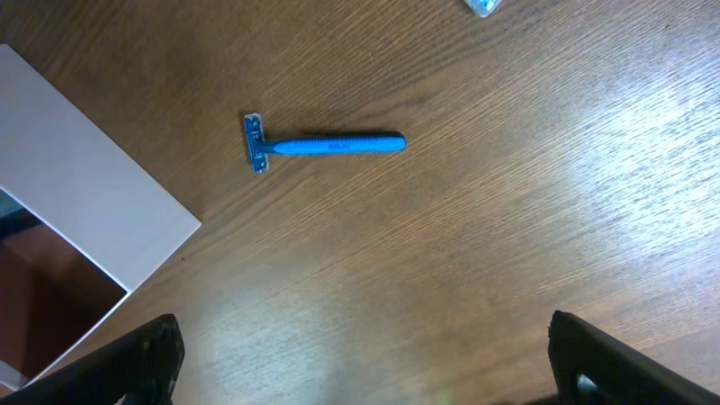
The planar move that aligns the end effector with the blue razor at (388, 141) is 2.1 centimetres right and 0.3 centimetres up.
Seen from the camera, the blue handle at (356, 144) lies at a depth of 25.8 centimetres.
